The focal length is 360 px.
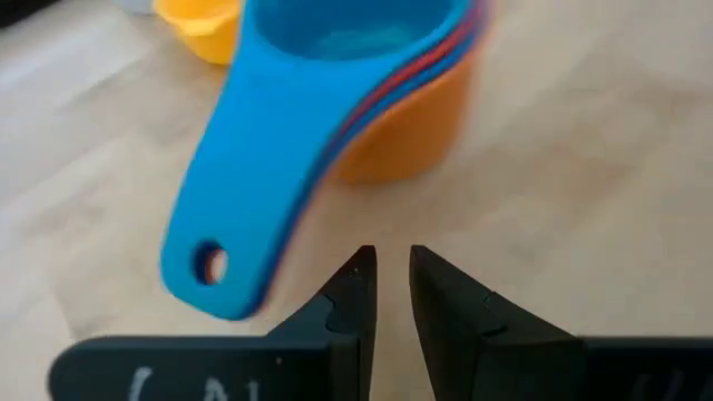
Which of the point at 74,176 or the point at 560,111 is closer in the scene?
the point at 560,111

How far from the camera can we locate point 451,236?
141 mm

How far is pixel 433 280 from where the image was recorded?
0.081 metres

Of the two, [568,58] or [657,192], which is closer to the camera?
[657,192]

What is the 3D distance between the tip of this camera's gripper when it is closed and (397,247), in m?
0.033

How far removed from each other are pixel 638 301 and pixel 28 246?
25.3 cm

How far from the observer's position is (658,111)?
0.511ft

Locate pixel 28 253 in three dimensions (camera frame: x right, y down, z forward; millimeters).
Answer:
(-152, 23, 164)

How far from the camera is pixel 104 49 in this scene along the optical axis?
236mm

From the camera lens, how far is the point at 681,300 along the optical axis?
0.119 metres

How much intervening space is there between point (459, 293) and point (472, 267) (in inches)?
2.53

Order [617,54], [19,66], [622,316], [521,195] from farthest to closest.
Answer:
[19,66] → [617,54] → [521,195] → [622,316]

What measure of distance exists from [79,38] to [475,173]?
0.279 m

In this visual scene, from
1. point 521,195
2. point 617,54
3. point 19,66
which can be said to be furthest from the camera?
point 19,66

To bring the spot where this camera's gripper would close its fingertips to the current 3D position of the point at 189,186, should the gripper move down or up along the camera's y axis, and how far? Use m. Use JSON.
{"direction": "up", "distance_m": 0.024}

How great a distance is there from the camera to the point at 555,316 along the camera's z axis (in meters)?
0.122

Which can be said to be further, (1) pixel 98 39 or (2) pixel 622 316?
(1) pixel 98 39

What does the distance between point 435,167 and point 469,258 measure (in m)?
0.044

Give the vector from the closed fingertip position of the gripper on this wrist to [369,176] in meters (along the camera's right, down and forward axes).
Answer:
(-0.006, -0.030, 0.040)

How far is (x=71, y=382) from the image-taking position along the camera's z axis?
0.036 meters

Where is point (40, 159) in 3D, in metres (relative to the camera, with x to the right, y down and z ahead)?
(-0.173, -0.024, 0.193)

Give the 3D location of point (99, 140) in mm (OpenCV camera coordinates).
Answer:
(-142, -34, 195)

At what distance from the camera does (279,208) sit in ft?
0.300

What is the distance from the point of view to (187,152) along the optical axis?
0.596 feet

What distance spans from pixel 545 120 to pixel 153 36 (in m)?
0.244

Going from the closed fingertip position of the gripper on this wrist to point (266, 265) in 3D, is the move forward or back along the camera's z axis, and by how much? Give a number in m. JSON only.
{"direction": "back", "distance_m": 0.019}

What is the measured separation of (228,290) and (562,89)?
6.65 inches
